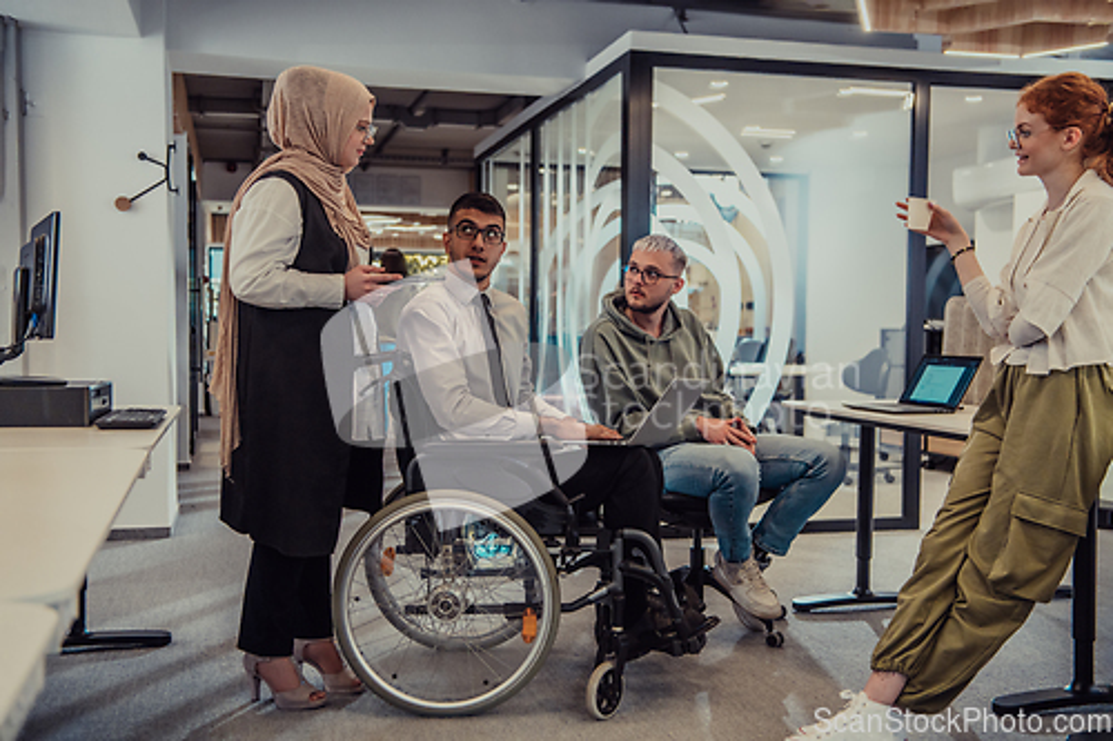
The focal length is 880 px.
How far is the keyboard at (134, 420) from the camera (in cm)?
213.1
